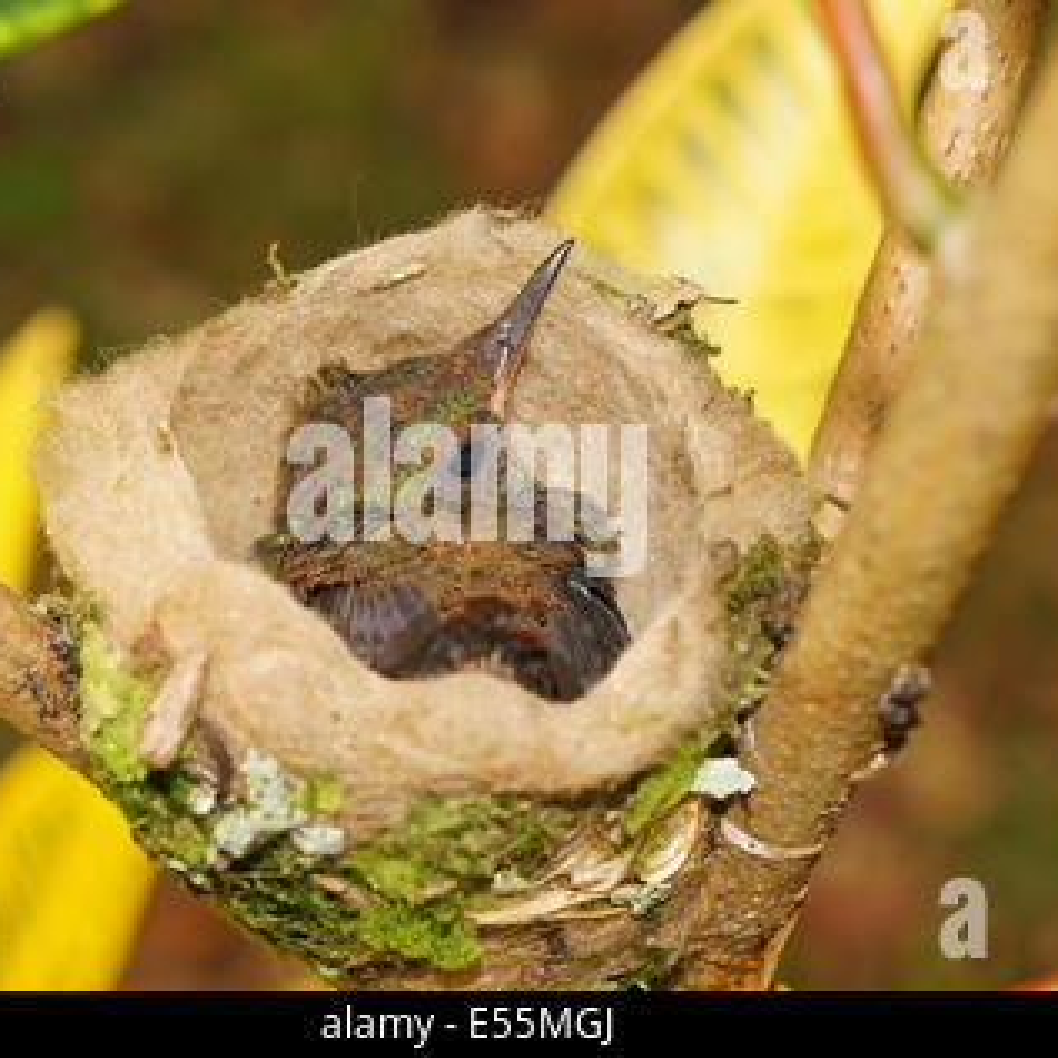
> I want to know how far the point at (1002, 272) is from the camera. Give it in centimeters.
Roughly 10.5 cm
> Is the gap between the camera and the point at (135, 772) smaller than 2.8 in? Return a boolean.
False
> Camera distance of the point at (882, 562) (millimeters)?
Roughly 115 mm
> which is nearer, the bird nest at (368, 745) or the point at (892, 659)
The point at (892, 659)
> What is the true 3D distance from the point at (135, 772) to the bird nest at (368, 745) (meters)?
Roughly 0.015 m
